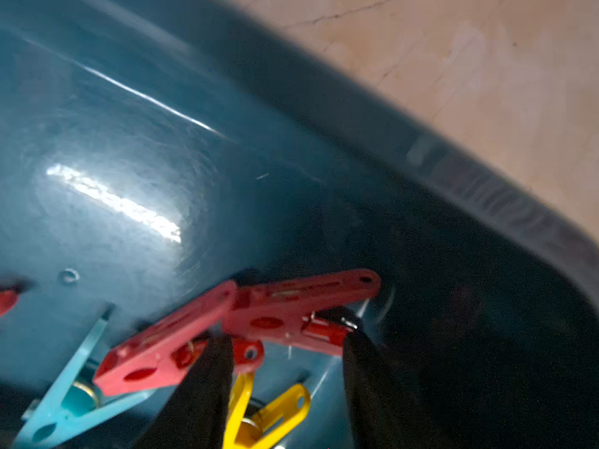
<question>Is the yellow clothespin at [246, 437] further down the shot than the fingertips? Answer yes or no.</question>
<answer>Yes.</answer>
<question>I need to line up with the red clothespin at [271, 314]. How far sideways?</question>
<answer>Estimate: 4 millimeters left.</answer>
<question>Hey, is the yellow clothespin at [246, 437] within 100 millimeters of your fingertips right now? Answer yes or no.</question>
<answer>Yes.</answer>
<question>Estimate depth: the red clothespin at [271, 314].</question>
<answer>Somewhere near 93 millimeters.</answer>
